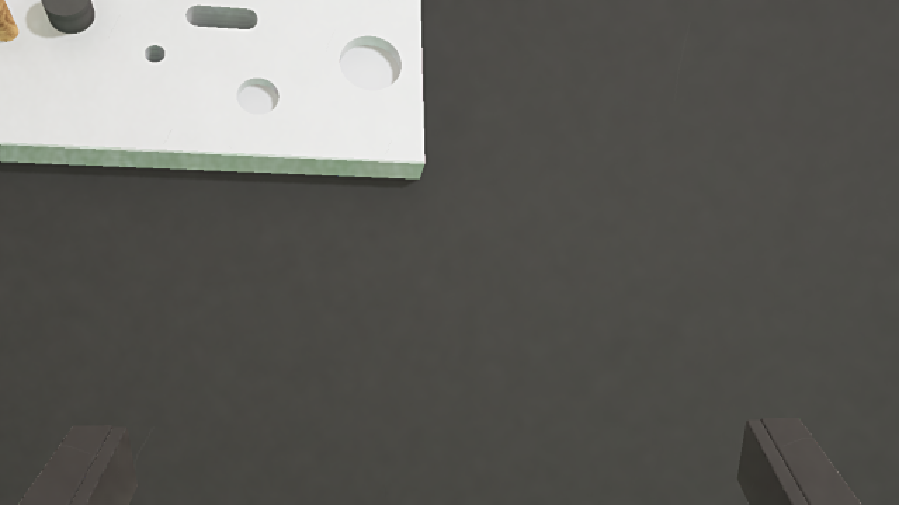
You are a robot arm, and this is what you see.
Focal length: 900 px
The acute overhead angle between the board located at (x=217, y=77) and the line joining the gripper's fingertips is 1 degree.
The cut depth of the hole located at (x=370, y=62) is 0.2 in.
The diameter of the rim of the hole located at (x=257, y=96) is 0.5 in.
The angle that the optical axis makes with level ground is 68 degrees.
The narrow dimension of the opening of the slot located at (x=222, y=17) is 0.3 in.
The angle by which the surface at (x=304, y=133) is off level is 0 degrees.
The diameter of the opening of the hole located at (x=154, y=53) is 0.2 in.
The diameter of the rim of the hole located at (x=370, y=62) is 0.7 in.
